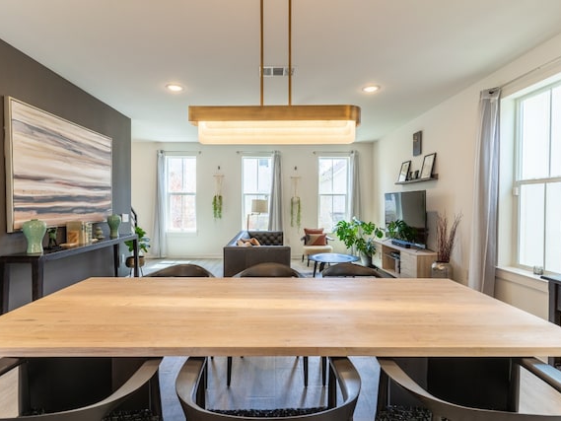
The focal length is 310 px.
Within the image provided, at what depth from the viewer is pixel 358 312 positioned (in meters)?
1.33

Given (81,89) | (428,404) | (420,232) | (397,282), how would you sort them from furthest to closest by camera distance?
1. (420,232)
2. (81,89)
3. (397,282)
4. (428,404)

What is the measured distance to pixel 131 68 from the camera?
10.1 feet

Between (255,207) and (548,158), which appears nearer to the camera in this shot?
(548,158)

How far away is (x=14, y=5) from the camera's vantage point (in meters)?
2.08

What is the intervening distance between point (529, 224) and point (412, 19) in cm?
232

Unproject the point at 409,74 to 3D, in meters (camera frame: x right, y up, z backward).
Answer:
(1.35, 1.43, -3.28)

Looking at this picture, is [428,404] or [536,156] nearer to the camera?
[428,404]

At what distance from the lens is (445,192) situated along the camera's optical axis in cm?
424

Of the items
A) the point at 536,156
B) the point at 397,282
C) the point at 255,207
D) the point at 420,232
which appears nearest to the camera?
the point at 397,282

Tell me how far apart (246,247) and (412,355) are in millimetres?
2731

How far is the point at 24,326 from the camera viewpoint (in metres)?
1.12

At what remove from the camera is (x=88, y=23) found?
2.29 meters

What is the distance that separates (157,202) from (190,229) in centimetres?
94

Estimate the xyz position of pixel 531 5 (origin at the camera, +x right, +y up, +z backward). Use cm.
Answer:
(170, 139, -213)

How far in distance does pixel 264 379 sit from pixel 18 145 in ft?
9.40

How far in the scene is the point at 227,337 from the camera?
104cm

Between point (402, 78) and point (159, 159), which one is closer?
point (402, 78)

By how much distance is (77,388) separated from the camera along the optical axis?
130cm

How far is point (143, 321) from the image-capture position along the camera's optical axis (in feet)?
3.86

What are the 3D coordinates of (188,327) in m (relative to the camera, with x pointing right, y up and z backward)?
(-0.33, -0.43, -1.12)

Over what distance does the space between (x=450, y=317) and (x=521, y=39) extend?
2.62 meters

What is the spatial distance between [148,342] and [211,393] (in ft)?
4.24
